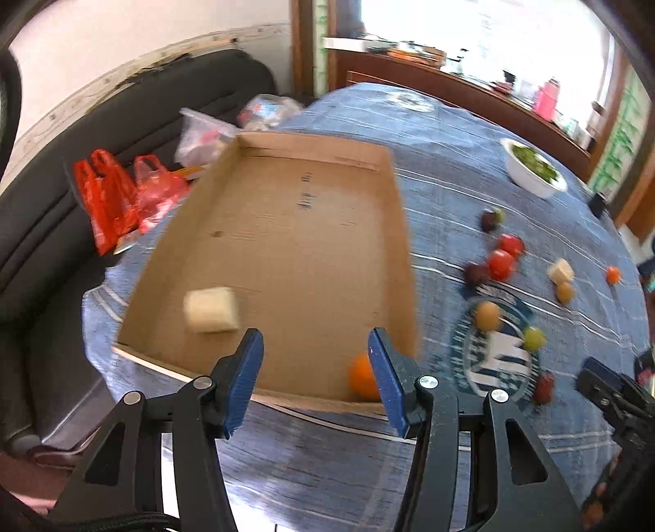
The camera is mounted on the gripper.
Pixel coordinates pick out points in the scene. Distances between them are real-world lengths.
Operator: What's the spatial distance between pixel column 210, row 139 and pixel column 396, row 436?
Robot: 92.3 cm
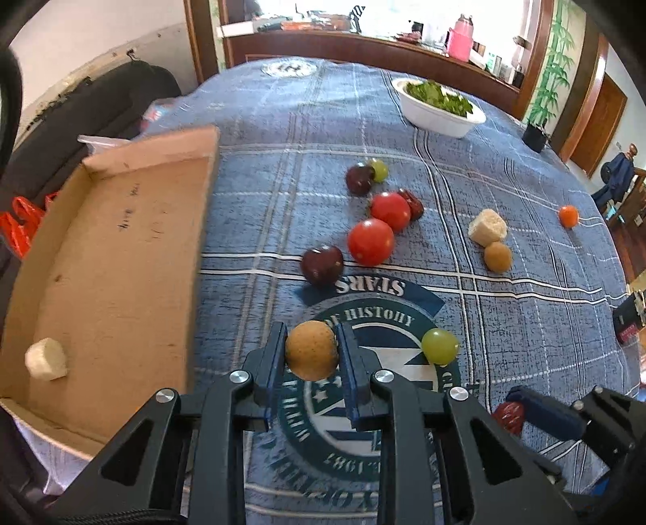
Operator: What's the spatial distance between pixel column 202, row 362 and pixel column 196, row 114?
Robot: 37.6 cm
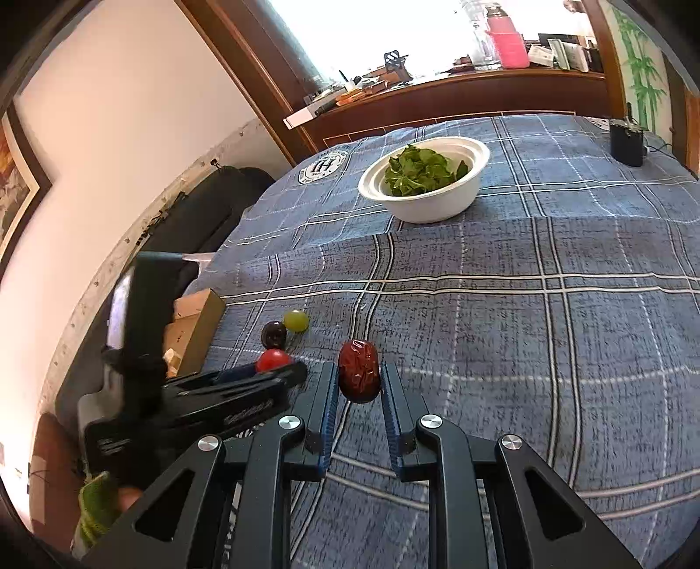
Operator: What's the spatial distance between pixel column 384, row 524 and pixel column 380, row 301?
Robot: 17.6 cm
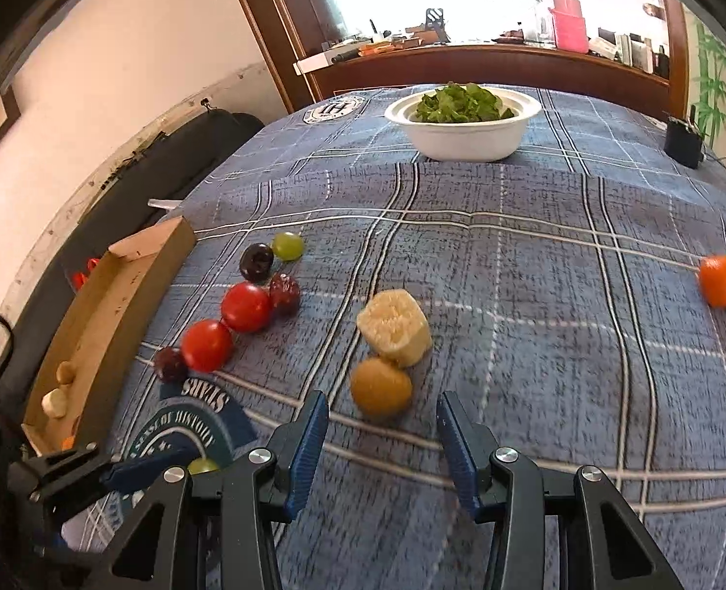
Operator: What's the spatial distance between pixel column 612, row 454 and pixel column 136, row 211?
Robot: 137.2 cm
